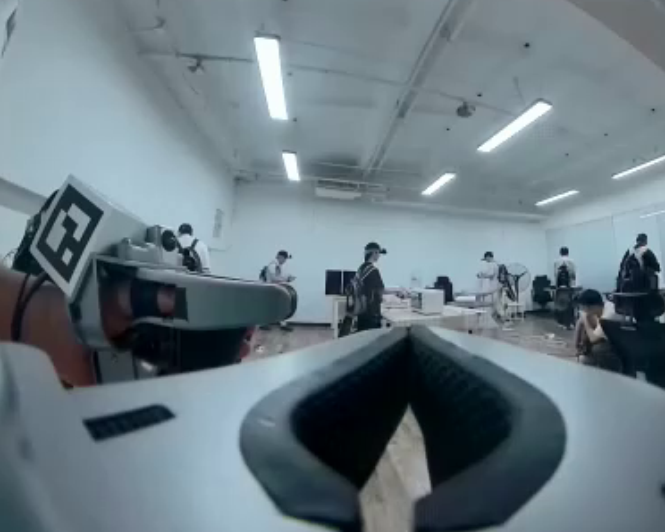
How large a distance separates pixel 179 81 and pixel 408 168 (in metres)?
4.453

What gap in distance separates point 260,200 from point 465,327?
191.80 inches

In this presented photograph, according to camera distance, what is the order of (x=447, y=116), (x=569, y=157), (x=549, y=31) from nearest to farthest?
1. (x=549, y=31)
2. (x=447, y=116)
3. (x=569, y=157)

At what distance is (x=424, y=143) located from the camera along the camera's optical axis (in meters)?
4.224

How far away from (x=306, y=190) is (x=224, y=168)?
69.86 inches

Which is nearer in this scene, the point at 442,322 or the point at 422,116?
the point at 442,322

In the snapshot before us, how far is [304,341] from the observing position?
491.2 cm

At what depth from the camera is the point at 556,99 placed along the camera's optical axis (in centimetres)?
237.5

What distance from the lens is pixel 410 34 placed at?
6.134 feet

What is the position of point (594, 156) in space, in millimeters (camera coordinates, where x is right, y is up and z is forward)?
(5353, 2039, 3561)

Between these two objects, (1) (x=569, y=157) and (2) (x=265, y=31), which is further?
(1) (x=569, y=157)

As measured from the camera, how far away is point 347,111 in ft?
11.169

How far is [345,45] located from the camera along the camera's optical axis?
2155mm

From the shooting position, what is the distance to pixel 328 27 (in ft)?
6.416

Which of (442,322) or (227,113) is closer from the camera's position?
(442,322)

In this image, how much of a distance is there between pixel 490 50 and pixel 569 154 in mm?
3597

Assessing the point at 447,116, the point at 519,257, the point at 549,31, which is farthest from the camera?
the point at 519,257

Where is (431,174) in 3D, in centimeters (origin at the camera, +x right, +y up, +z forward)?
(218.9, 204.0, 553.0)

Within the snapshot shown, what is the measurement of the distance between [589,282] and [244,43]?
24.604 ft

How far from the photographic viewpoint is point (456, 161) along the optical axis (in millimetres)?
4828

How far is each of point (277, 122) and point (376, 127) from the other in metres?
1.533

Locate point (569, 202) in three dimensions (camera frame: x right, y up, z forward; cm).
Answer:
(563.3, 127.1, 476.5)

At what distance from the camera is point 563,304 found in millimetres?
4117
